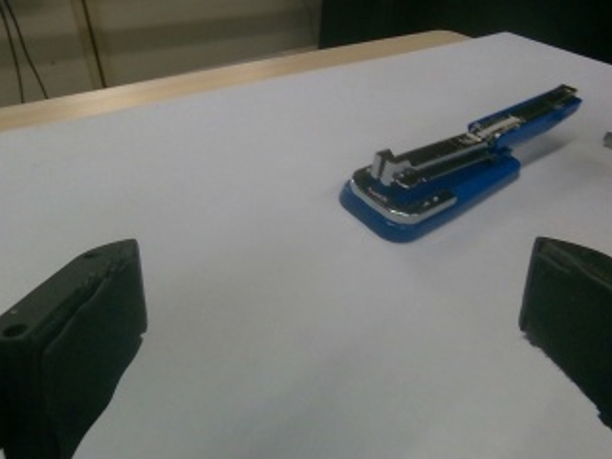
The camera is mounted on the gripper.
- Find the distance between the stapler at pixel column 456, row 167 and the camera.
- 258mm
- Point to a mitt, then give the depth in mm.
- no mitt in this image
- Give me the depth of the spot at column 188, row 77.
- 447mm
